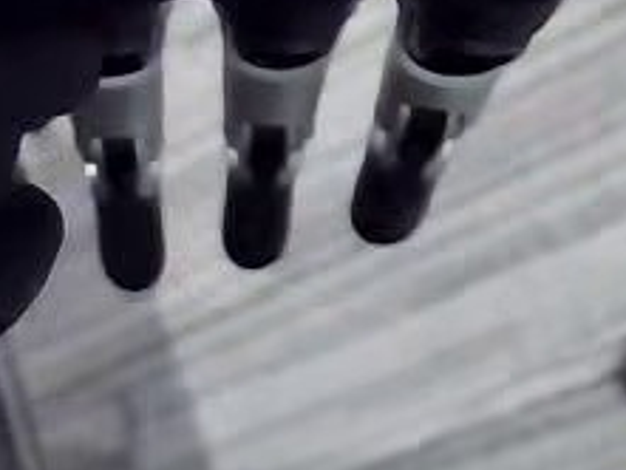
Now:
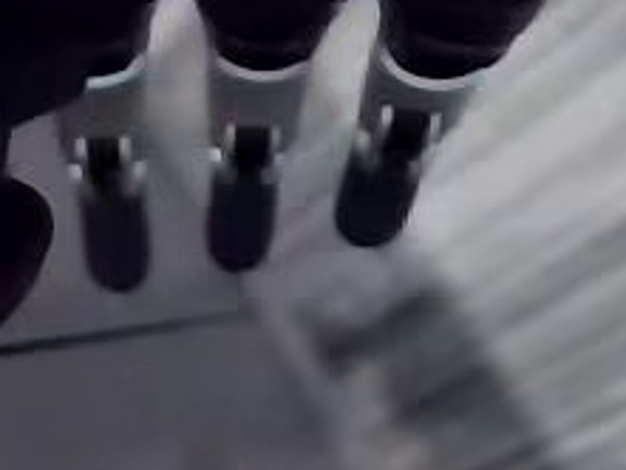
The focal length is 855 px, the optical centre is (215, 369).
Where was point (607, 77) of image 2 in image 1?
[391, 322]
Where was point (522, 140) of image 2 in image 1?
[308, 357]
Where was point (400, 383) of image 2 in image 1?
out of view
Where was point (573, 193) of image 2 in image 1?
[344, 419]
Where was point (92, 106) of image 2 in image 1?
on the gripper
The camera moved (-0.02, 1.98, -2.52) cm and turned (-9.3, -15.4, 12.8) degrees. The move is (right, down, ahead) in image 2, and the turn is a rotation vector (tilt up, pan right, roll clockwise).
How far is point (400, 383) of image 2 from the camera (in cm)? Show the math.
Match in image 1: out of view, so can't triangulate
Depth by eye ≈ 66.8 cm
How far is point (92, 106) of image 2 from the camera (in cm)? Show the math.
Match in image 1: it moves with the camera, so can't triangulate
Depth by eye ≈ 13.1 cm
